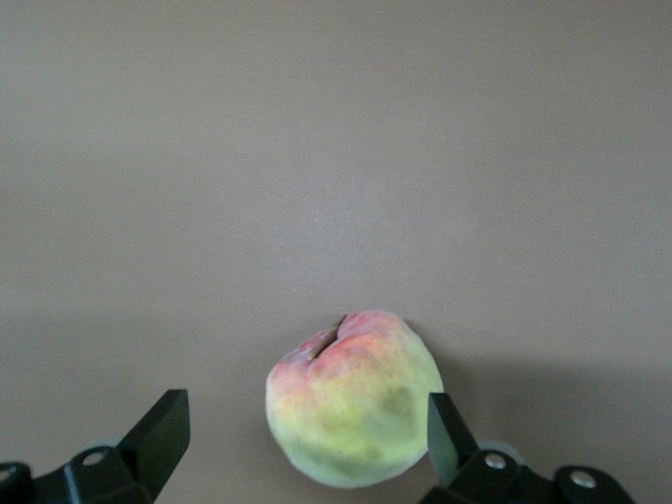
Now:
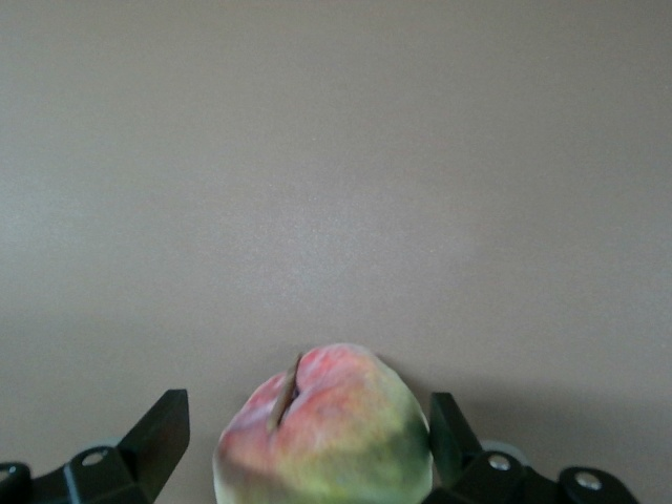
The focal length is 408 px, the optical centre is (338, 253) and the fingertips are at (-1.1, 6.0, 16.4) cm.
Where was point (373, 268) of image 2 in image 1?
[384, 252]
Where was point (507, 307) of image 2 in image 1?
[503, 279]
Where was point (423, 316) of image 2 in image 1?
[430, 291]
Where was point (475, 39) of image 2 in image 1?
[464, 40]
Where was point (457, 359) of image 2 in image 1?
[461, 326]
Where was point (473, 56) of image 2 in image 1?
[463, 56]
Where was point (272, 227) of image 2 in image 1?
[294, 222]
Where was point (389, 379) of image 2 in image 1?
[410, 338]
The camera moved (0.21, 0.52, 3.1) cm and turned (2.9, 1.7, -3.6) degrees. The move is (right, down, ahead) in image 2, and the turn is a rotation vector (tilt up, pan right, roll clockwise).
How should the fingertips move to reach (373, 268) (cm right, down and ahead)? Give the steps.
Match in image 1: (384, 252)
Lens distortion: small
With the camera's turn undone = (384, 252) rotated by (-2.9, -1.7, 3.6) degrees = (371, 275)
Shift in y = 275 − 268 = 7 px, too small to triangulate
Depth ≈ 19.7 cm
Right of the camera = (x − centre x) × depth / focal length = (373 − 338) × 19.7 / 408 = 1.7 cm
Down from the camera = (y − centre y) × depth / focal length = (268 − 253) × 19.7 / 408 = 0.7 cm
From the fingertips = (right, down, depth) − fingertips = (1.7, 0.7, 19.7) − (-1.1, 6.0, 16.4) = (2.8, -5.3, 3.3) cm
Would the fingertips close on that exact spot? no
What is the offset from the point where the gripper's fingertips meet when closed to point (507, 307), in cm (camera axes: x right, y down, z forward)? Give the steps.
Match in image 1: (503, 279)
Lens distortion: small
With the camera's turn undone = (503, 279) rotated by (-2.9, -1.7, 3.6) degrees = (487, 309)
Shift in x = 487 − 507 = -20 px
Pixels from centre = 487 − 338 = 149 px
Depth = (focal length × move right − pixels from centre × move ahead) / shift = (408 × 0.21 − 149 × 3.1) / (-20) = (85.68 − 461.9) / (-20) = -376.22 / (-20) = 18.8 cm
Right of the camera = (x − centre x) × depth / focal length = (507 − 338) × 18.8 / 408 = 7.8 cm
Down from the camera = (y − centre y) × depth / focal length = (307 − 253) × 18.8 / 408 = 2.5 cm
From the fingertips = (right, down, depth) − fingertips = (7.8, 2.5, 18.8) − (-1.1, 6.0, 16.4) = (8.9, -3.5, 2.4) cm
Would the fingertips close on that exact spot? no
